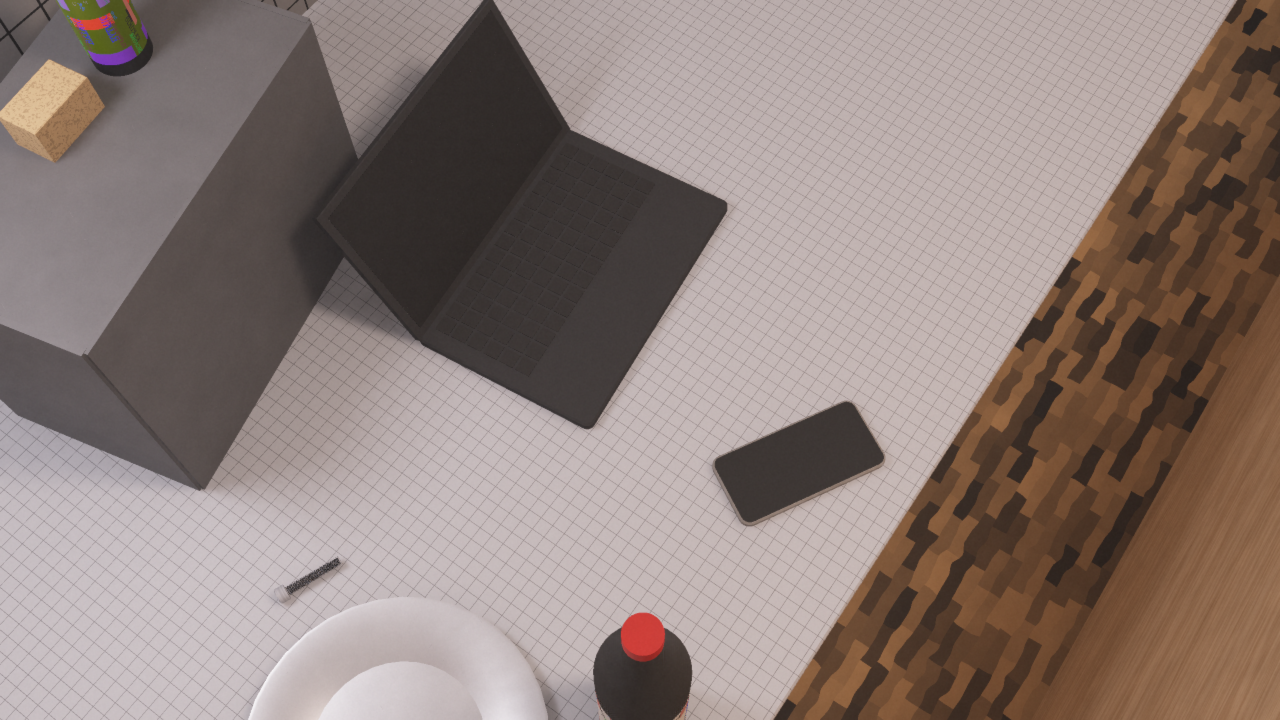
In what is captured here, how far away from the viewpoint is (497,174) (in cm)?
134.3

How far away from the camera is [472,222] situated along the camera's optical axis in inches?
52.28

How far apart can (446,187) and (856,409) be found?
0.466m

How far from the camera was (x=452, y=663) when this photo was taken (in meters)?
1.163

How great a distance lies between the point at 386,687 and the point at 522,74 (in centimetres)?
63.1

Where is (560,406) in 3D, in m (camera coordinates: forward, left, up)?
(1.270, 0.079, -0.046)

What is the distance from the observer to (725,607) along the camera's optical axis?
119.3cm

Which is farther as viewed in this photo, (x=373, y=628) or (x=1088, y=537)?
(x=1088, y=537)

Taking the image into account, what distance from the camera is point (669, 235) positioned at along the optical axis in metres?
1.357

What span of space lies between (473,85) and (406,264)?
19.4cm

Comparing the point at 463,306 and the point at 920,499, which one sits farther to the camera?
the point at 920,499

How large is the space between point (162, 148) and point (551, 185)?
439 mm

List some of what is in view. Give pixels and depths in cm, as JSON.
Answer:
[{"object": "laptop", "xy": [516, 229], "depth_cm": 136.0}, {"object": "bolt", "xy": [297, 585], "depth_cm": 119.2}]

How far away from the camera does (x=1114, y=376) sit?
1.976 m

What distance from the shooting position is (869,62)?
147.4 cm

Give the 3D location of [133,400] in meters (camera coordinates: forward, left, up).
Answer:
(1.066, 0.420, -0.034)

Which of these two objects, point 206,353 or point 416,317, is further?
point 416,317

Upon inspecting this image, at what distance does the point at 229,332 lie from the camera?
1.181m
